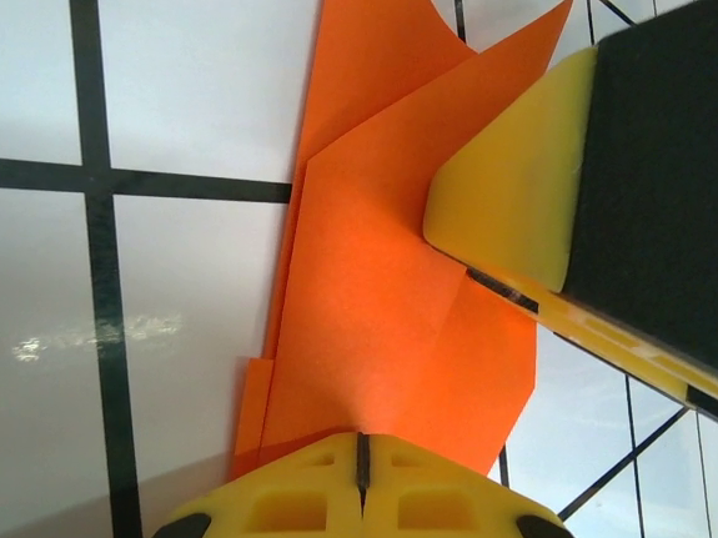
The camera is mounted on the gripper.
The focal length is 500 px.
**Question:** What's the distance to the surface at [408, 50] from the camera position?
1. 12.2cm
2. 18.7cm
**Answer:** 1.

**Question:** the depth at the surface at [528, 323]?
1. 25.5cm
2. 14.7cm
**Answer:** 2.

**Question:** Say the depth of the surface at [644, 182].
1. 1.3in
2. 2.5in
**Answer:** 2.

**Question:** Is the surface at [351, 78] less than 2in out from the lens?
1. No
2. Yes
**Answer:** 1.

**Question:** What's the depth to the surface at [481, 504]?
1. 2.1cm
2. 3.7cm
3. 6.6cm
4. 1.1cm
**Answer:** 3.

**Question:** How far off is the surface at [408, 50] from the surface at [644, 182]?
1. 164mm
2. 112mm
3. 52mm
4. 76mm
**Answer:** 4.

